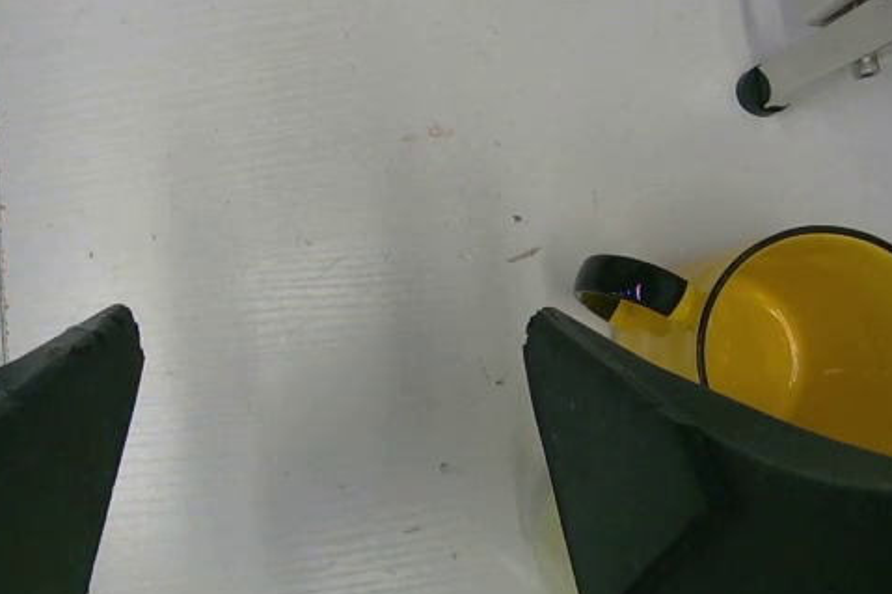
Turning the photo 90 degrees so its left edge becomes the bottom, would the yellow mug at (807, 324) be above or below the gripper? -> Above
Swinging the camera right or left would put the yellow mug at (807, 324) farther from the centre of view. Which is it? -> Left
